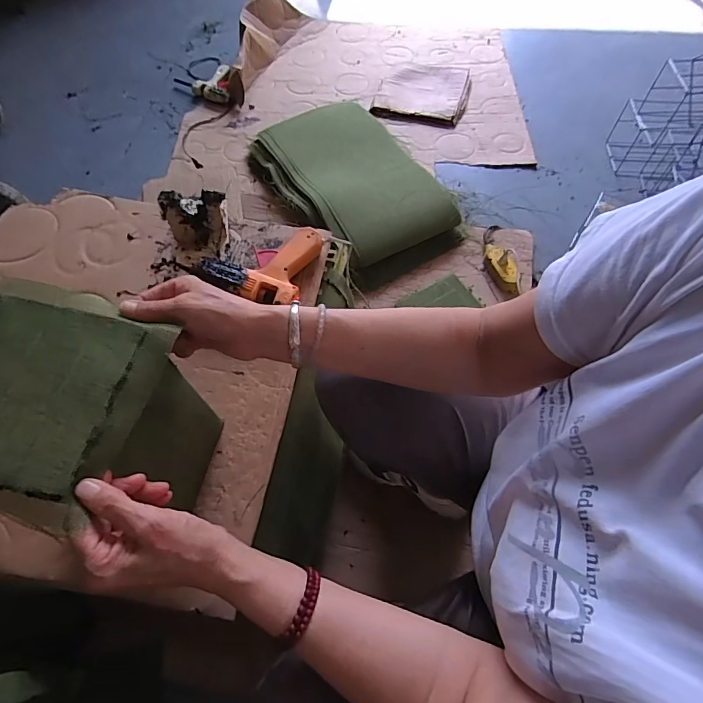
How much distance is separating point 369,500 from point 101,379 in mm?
620

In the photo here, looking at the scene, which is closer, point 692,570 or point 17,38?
point 692,570

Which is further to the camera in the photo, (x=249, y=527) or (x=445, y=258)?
(x=445, y=258)

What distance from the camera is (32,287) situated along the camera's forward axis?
374 mm

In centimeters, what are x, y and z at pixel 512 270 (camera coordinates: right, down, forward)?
(38.9, -19.5, 104.0)

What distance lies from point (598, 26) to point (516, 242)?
117.4cm

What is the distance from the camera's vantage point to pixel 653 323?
24.8 cm

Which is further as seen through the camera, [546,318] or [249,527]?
[249,527]

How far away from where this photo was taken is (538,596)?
0.264m

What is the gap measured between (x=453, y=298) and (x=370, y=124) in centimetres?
60.5

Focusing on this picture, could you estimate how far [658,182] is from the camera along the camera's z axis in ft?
3.897

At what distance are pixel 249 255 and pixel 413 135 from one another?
872 millimetres

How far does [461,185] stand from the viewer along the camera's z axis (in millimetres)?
1196

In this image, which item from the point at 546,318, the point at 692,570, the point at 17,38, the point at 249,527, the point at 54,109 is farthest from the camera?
the point at 17,38

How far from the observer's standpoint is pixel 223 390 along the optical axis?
1.953 feet

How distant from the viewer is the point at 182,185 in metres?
1.230

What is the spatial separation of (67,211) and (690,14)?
6.996 feet

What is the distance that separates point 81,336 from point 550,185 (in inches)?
49.35

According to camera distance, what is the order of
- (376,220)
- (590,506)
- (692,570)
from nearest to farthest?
(692,570)
(590,506)
(376,220)

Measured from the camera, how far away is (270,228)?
71.7 centimetres

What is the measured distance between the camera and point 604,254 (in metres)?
0.285

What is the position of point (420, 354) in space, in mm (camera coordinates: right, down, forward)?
(63, 2, 394)

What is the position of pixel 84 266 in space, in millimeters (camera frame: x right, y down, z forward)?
(-430, -137, 692)
